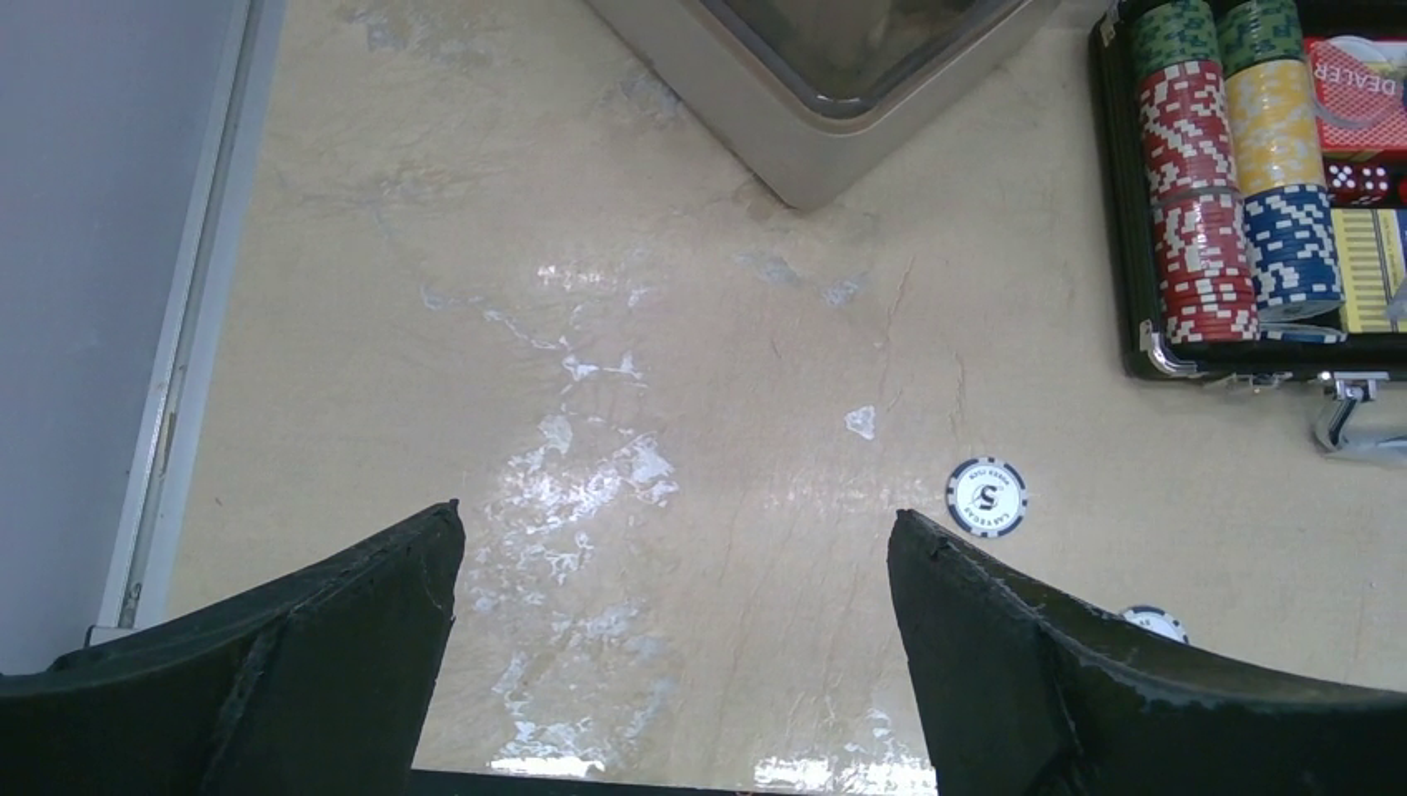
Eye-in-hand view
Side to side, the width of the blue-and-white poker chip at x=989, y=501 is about 4.1 cm.
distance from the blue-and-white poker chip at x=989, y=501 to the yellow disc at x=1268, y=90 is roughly 24.7 cm
